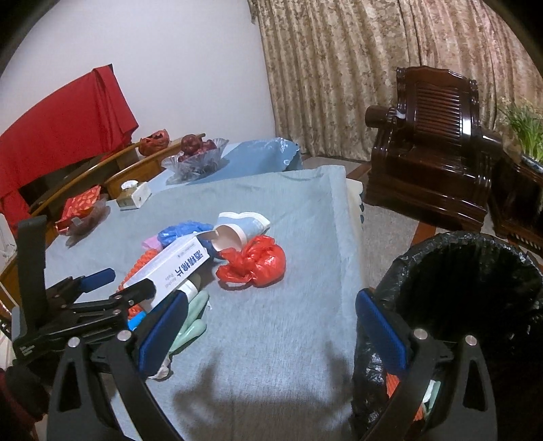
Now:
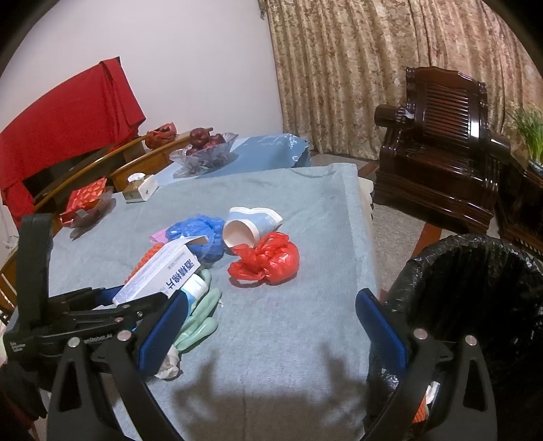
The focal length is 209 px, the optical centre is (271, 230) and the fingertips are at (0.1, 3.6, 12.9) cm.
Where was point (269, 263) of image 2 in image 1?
[255, 266]
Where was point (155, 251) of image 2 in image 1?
[148, 257]
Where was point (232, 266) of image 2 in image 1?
[221, 270]
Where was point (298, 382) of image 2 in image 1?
[284, 382]
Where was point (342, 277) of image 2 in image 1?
[326, 279]
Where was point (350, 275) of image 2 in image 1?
[334, 276]
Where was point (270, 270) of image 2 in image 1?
[257, 272]
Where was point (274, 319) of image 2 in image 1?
[260, 320]
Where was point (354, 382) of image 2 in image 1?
[339, 381]
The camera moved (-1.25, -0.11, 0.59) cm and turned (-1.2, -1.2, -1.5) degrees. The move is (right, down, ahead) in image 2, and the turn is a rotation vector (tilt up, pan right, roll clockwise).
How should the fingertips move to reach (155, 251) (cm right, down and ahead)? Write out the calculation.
Same point in image 1: (148, 257)
Lens distortion: too large to triangulate
Depth by eye: about 25.8 cm
Right of the camera: about -16.1 cm
Down from the camera: about 2.8 cm
From the fingertips = (right, down, depth) - fingertips = (-16.1, 2.8, 25.8) - (0.1, 3.6, 12.9) = (-16.2, -0.8, 12.9) cm
Would closing now pinch that exact spot? no
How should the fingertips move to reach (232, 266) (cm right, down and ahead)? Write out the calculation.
Same point in image 1: (221, 270)
Lens distortion: small
With the camera's turn undone = (221, 270) rotated by (1.2, 1.2, 1.5) degrees = (225, 264)
Shift in x = 225 - 232 = -7 px, too small to triangulate
Depth by eye: about 25.1 cm
Right of the camera = (x - centre x) * depth / focal length = (232 - 271) * 25.1 / 209 = -4.7 cm
Down from the camera = (y - centre y) * depth / focal length = (266 - 230) * 25.1 / 209 = 4.3 cm
From the fingertips = (right, down, depth) - fingertips = (-4.7, 4.3, 25.1) - (0.1, 3.6, 12.9) = (-4.8, 0.7, 12.2) cm
Would closing now pinch that exact spot? no
